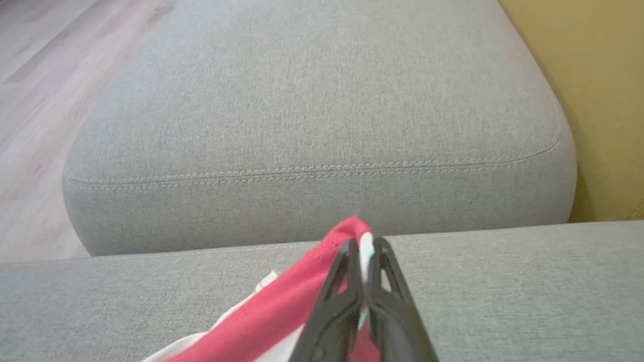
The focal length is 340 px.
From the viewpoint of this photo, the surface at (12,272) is 23.9 cm away.
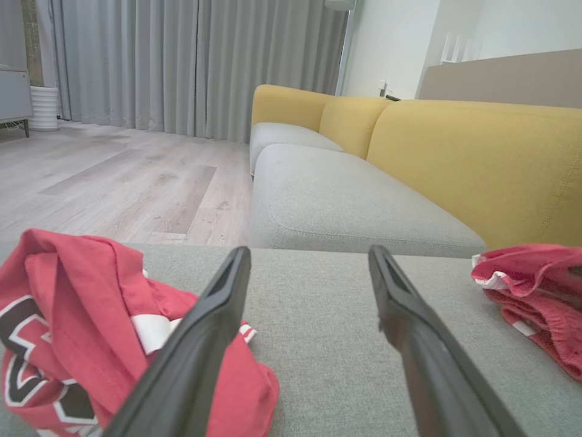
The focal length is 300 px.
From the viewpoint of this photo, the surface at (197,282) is 31.0 cm away.
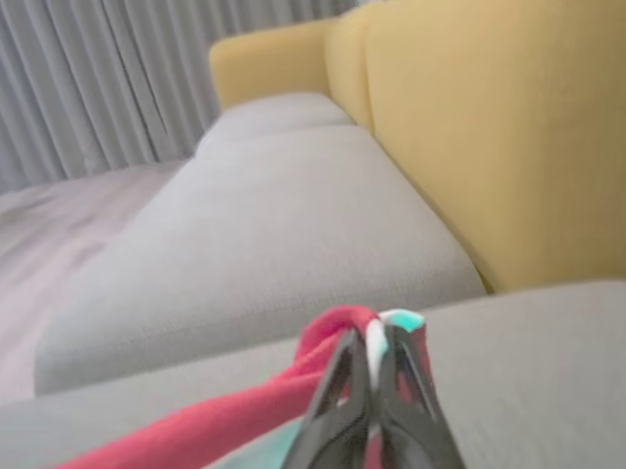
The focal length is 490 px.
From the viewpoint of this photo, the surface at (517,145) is 52.5 cm away.
